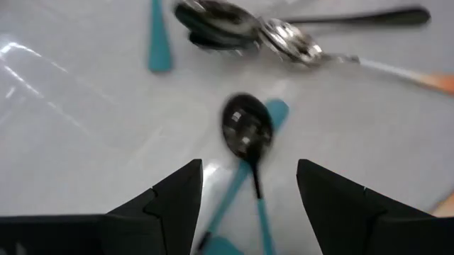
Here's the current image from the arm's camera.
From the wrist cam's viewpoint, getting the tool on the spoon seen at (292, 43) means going up.
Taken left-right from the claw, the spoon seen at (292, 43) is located 3.2 centimeters right.
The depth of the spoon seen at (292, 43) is 15.4 centimeters.
